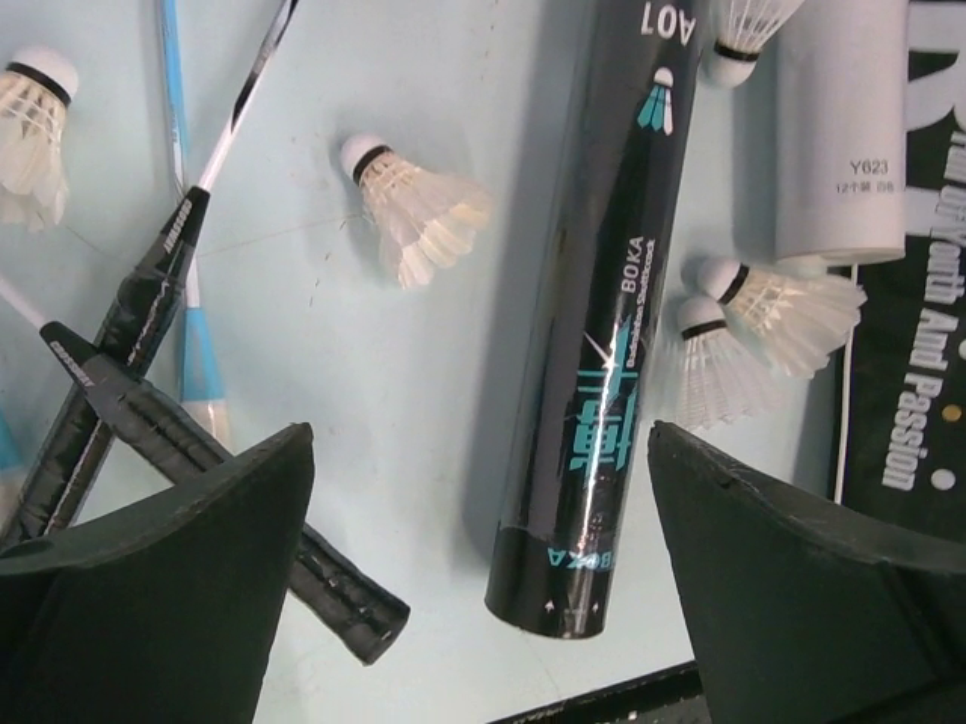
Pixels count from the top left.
Would a 0.15 m advance of the TCP along its approach vector fall short of the small white feather shuttlecock located at (38,82)?
Answer:
Yes
Find the left/right offset of the small white feather shuttlecock located at (38,82) relative to the tips of the gripper. Give it in meters. Positive means left.
Answer:
+0.21
